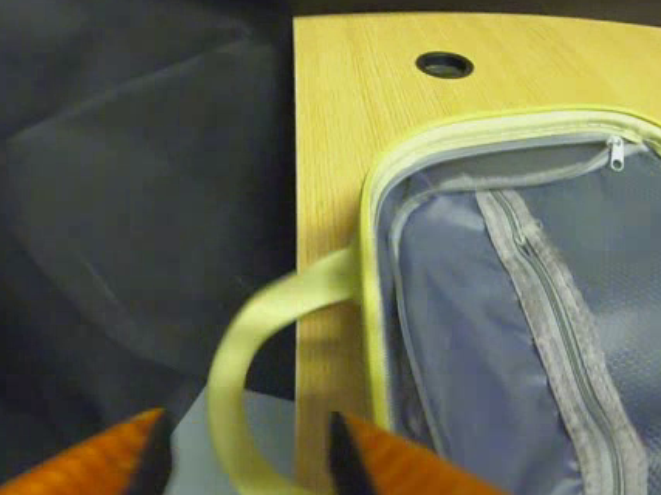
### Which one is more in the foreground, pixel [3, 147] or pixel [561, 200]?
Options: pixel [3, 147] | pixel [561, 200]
pixel [561, 200]

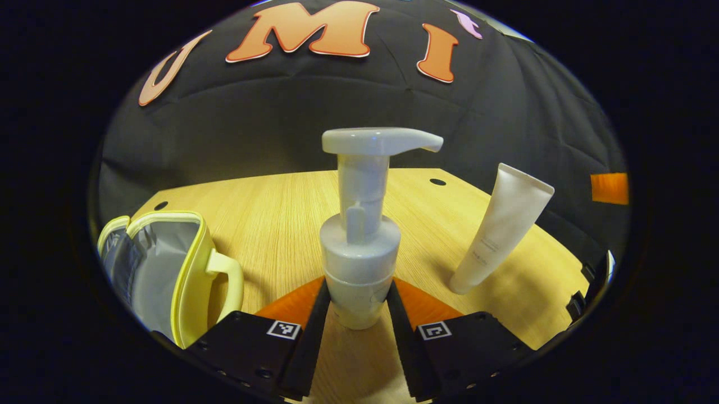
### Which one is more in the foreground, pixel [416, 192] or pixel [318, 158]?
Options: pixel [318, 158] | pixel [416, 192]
pixel [416, 192]

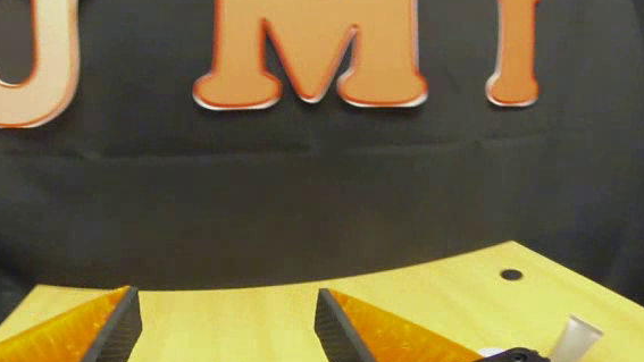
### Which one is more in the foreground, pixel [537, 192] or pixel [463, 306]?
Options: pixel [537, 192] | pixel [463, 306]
pixel [463, 306]

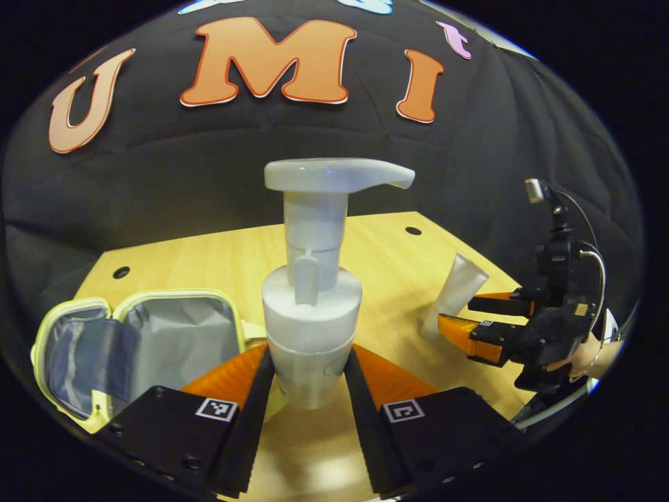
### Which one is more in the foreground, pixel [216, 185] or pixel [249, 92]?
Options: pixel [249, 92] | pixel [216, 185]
pixel [249, 92]

